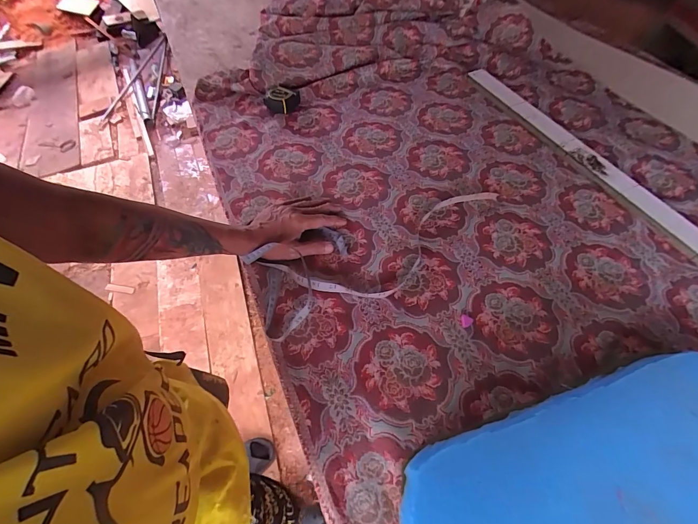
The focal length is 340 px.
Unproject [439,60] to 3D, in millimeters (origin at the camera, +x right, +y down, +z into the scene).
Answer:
(241, -532, 893)

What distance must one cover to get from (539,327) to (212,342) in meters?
1.191

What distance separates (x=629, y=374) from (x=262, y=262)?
1.650ft

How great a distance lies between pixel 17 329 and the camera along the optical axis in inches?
7.93

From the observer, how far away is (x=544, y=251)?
0.568 m

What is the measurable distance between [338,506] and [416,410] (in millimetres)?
137

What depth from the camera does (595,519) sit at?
0.311 metres

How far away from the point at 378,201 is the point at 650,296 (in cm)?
45.5

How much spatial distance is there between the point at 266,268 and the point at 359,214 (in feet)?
0.629

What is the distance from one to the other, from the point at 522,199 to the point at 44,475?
2.319 ft

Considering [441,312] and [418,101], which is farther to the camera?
[418,101]

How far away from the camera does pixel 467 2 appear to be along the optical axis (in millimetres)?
904

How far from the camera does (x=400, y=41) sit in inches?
37.31

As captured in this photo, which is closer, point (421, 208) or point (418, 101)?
point (421, 208)

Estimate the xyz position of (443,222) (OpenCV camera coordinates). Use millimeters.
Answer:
(169, -71, 602)

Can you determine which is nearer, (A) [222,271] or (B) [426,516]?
(B) [426,516]

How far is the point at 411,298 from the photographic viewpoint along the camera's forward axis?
20.30 inches

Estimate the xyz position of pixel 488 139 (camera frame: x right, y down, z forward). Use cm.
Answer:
(30.1, -26.4, 72.7)

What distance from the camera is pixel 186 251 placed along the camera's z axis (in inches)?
17.99

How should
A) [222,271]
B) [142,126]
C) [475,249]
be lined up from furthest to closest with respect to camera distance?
1. [142,126]
2. [222,271]
3. [475,249]

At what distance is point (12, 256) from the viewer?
21.2 cm

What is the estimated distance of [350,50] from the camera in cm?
85.8

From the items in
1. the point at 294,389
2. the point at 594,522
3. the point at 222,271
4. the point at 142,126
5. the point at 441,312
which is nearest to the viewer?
the point at 594,522
